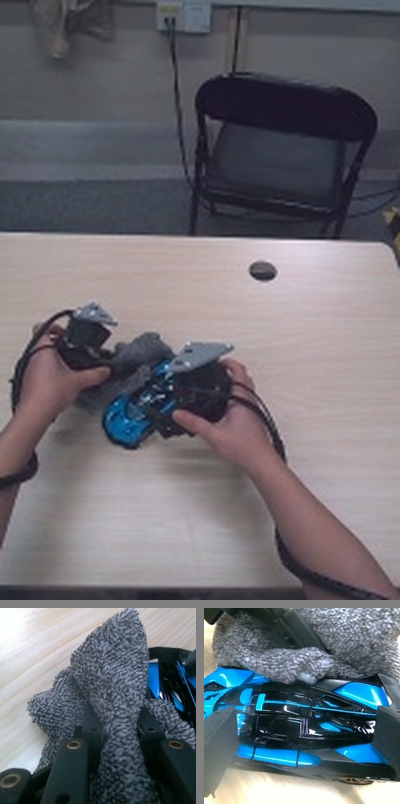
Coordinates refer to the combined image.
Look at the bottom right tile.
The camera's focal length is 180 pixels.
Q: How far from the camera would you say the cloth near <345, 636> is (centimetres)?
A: Its depth is about 10.9 centimetres.
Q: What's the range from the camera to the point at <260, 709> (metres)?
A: 0.091 metres, roughly.
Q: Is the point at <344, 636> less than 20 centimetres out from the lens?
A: yep
